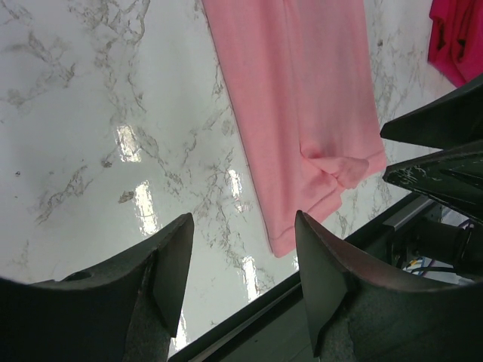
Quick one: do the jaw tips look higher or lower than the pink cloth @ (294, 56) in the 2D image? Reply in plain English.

The jaw tips are lower in the 2D image.

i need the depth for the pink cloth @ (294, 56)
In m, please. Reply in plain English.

About 0.269 m.

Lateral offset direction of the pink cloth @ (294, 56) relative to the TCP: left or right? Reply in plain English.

Right, that's it.

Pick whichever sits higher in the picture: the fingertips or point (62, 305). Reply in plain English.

The fingertips are higher in the picture.

